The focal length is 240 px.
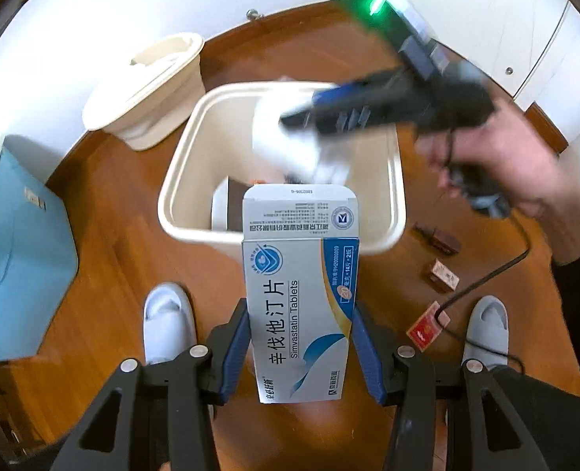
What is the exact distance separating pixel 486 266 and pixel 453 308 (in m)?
0.15

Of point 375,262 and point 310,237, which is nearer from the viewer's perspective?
point 310,237

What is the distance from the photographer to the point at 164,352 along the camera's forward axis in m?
0.39

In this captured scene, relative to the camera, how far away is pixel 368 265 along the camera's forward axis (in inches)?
19.36

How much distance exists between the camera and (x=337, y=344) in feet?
0.39

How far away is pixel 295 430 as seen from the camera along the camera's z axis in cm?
38.2

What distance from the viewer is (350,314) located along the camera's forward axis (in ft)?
0.37

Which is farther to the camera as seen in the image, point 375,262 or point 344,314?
point 375,262

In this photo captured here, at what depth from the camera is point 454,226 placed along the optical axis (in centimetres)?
50.4

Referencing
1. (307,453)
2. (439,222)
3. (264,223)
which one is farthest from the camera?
(439,222)

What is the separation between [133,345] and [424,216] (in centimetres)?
75.8

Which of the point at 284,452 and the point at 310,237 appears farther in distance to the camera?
the point at 284,452

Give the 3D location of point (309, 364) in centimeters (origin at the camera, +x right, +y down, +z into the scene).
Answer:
(1.1, 7.1, 12.1)

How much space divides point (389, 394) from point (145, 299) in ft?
1.88

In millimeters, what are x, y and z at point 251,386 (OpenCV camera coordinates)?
(-77, 299, 418)

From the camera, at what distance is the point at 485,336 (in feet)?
1.27

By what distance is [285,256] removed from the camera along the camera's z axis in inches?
4.22

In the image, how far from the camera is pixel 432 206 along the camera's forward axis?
1.710ft

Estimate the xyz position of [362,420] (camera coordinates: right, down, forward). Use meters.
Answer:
(0.148, 0.379, 0.381)

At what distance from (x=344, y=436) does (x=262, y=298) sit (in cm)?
48.2

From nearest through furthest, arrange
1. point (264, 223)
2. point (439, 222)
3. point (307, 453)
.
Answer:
1. point (264, 223)
2. point (307, 453)
3. point (439, 222)

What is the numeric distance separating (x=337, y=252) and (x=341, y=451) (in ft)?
1.70

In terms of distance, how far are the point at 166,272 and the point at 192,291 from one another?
0.269ft
